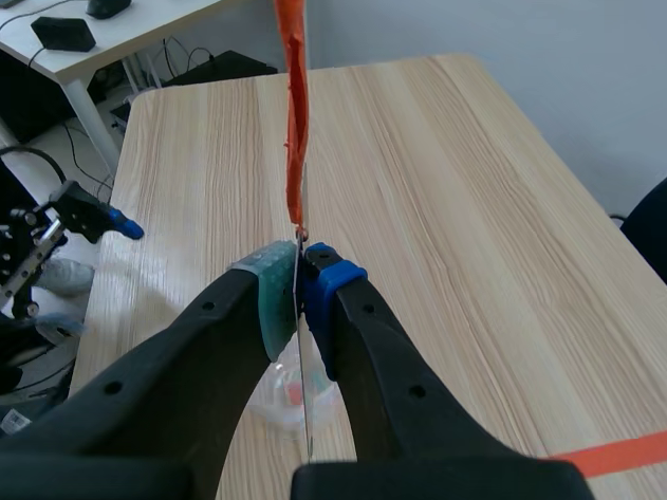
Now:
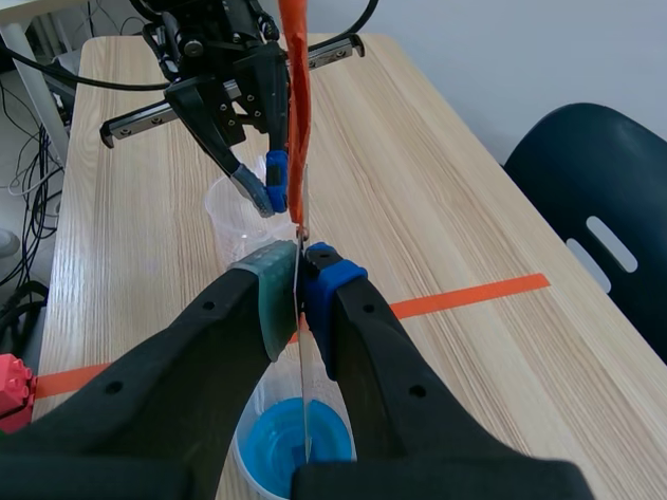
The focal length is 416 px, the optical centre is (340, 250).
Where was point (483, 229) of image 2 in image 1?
[604, 346]
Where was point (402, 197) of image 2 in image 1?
[488, 293]
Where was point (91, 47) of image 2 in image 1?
[140, 104]
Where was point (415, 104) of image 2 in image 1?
[506, 148]
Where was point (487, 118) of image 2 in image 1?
[597, 141]
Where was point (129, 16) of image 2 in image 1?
[196, 46]
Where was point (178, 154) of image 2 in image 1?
[216, 236]
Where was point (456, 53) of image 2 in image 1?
[557, 65]
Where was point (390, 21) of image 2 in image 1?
[474, 31]
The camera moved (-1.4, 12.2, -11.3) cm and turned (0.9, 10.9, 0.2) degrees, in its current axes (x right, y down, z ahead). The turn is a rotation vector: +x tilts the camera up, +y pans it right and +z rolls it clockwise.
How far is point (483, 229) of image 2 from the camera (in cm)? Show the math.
In image 1: (604, 346)
Lens distortion: small
Corrected for the turn = (604, 346) rotated by (-0.9, -10.9, -0.2) degrees = (505, 343)
Parallax in y = 343 − 229 = 114 px
Pixels from centre = 343 − 250 = 93 px
Depth = (focal length × move down − pixels from centre × move ahead) ÷ parallax = (416 × 12.2 − 93 × (-11.3)) ÷ 114 = (5075.2 − (-1050.9)) ÷ 114 = 6126.1 ÷ 114 = 53.7 cm
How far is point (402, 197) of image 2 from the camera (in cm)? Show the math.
In image 1: (488, 293)
Lens distortion: small
Corrected for the turn = (488, 293) rotated by (-0.9, -10.9, -0.2) degrees = (404, 297)
Parallax in y = 297 − 197 = 100 px
Pixels from centre = 297 − 250 = 47 px
Depth = (focal length × move down − pixels from centre × move ahead) ÷ parallax = (416 × 12.2 − 47 × (-11.3)) ÷ 100 = (5075.2 − (-531.1)) ÷ 100 = 5606.3 ÷ 100 = 56.1 cm
